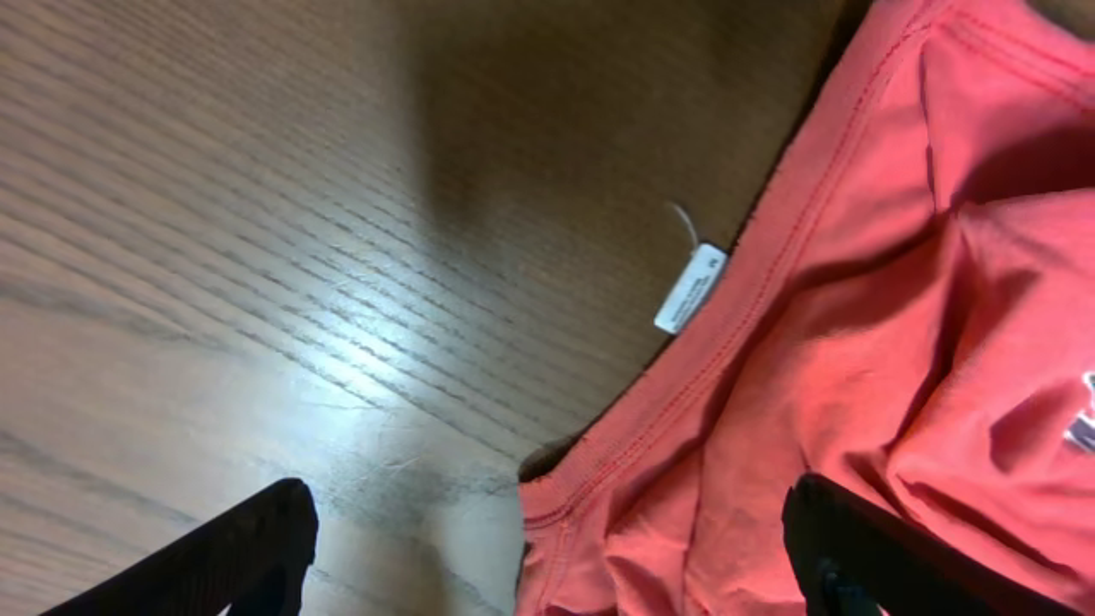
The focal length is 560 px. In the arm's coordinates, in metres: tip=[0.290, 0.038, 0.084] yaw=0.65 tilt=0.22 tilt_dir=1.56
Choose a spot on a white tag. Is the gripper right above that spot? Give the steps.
White tag: at (688, 286)
Spot straight below the gripper: (511, 330)
Error right in the picture ≈ 0.060 m
Error up in the picture ≈ 0.015 m
Picture right, in the arm's axes = (cos(yaw), sin(yaw)) = (cos(0.65), sin(0.65)) = (0.796, 0.605)
Picture up, in the arm's axes = (-sin(yaw), cos(yaw)) = (-0.605, 0.796)
Move = error right · picture right + error up · picture up = 0.060 · (0.796, 0.605) + 0.015 · (-0.605, 0.796) = (0.039, 0.048) m
New position = tip + move = (0.290, 0.038) + (0.039, 0.048) = (0.329, 0.086) m
Distance to move = √(0.039² + 0.048²) = 0.062 m
Lined up (within 0.02 m)? 0.062 ≥ 0.02, so no
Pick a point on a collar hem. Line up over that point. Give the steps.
Collar hem: at (751, 325)
Spot straight below the gripper: (511, 330)
Error right in the picture ≈ 0.082 m
Error up in the picture ≈ 0.002 m
Picture right, in the arm's axes = (cos(yaw), sin(yaw)) = (cos(0.65), sin(0.65)) = (0.796, 0.605)
Picture up, in the arm's axes = (-sin(yaw), cos(yaw)) = (-0.605, 0.796)
Move = error right · picture right + error up · picture up = 0.082 · (0.796, 0.605) + 0.002 · (-0.605, 0.796) = (0.064, 0.051) m
New position = tip + move = (0.290, 0.038) + (0.064, 0.051) = (0.354, 0.089) m
Distance to move = √(0.064² + 0.051²) = 0.082 m
Lined up to begin with (within 0.02 m)? 0.082 ≥ 0.02, so no
